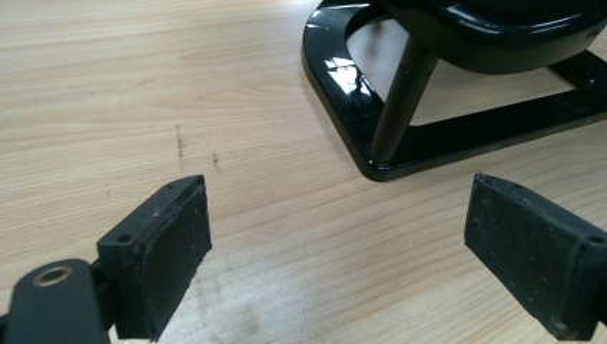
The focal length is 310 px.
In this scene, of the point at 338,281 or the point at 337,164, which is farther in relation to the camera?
the point at 337,164

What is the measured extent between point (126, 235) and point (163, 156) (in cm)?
14.7

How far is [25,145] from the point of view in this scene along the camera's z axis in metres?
0.198

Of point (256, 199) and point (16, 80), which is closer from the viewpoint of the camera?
point (256, 199)

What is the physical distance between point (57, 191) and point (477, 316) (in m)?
0.239

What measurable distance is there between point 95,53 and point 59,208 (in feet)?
0.500

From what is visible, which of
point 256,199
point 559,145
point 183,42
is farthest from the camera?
point 183,42

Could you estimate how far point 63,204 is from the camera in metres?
0.175

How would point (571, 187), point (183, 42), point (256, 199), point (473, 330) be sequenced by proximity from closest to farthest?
1. point (473, 330)
2. point (256, 199)
3. point (571, 187)
4. point (183, 42)

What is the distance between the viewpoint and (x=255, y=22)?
305 mm

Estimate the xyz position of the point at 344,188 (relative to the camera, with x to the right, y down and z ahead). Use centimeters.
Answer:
(2.5, 1.0, 19.4)

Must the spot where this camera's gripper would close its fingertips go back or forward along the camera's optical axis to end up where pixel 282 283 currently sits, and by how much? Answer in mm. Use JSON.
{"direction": "forward", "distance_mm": 43}

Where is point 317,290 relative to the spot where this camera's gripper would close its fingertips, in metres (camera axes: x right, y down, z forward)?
(-0.003, 0.052, 0.042)

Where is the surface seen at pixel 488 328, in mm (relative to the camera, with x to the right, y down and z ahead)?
(90, 76, 149)

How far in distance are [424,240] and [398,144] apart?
6.2cm

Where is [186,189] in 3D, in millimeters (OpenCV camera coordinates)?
(-32, 5, 85)

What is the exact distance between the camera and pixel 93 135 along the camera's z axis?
8.15 inches

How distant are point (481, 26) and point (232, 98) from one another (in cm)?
17.0

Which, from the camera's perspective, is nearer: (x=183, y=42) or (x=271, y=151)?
(x=271, y=151)

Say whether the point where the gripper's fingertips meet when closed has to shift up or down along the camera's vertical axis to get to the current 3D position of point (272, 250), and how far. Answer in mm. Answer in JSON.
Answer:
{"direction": "down", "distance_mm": 34}

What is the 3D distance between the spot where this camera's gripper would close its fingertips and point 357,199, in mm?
79

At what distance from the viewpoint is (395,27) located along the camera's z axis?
12.27 inches

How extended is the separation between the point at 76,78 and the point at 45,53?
0.154 feet

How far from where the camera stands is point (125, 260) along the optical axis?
61 mm

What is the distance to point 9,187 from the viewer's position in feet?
0.590

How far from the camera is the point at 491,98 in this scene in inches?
10.10

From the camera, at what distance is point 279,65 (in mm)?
265
